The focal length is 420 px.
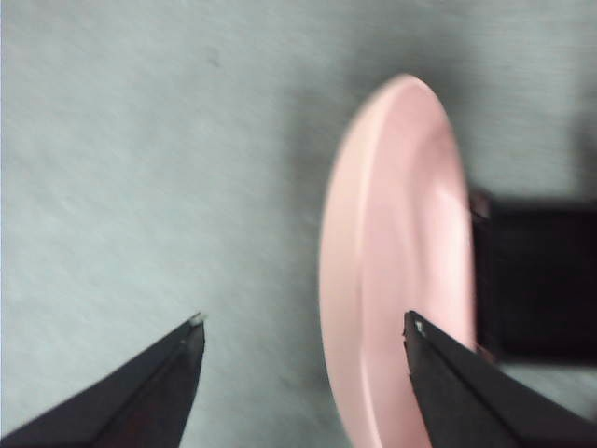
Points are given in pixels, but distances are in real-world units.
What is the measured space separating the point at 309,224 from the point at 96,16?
10.27 inches

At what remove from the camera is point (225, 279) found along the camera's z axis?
32.9cm

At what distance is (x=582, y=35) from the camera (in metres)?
0.329

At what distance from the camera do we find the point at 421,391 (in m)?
0.108

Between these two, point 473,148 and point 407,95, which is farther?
point 473,148

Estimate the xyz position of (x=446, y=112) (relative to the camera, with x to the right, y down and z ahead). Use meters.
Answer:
(0.110, -0.087, 0.331)

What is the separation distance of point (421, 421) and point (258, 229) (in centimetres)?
17.7

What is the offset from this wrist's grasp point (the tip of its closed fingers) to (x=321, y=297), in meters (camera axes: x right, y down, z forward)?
(0.005, -0.002, 0.040)

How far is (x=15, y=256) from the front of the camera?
0.347m

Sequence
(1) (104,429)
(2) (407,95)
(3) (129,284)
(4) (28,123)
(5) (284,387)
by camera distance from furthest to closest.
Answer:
(4) (28,123), (3) (129,284), (5) (284,387), (2) (407,95), (1) (104,429)

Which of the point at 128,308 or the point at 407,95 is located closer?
the point at 407,95

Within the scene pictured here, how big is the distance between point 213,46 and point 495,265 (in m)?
0.282

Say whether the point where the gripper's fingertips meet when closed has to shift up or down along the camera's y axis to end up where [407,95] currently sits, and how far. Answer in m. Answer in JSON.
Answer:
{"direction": "up", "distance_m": 0.092}

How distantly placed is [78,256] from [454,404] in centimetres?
33.0

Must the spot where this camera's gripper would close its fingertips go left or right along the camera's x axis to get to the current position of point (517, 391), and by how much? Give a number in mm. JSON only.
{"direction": "right", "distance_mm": 39}

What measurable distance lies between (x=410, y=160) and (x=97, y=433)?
0.216 meters

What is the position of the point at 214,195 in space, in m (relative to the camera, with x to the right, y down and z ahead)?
(-0.073, -0.023, 0.338)

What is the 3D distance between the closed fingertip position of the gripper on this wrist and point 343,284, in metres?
0.034

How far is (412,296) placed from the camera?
0.259m

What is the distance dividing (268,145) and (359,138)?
0.592 feet

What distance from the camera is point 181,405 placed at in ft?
0.345

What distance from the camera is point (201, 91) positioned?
1.152ft

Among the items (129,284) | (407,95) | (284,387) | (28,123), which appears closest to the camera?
(407,95)

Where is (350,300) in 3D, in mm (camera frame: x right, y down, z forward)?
(16, 27, 152)

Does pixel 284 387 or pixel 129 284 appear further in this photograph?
pixel 129 284

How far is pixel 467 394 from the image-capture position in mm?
83

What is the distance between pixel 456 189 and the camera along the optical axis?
27.9 centimetres
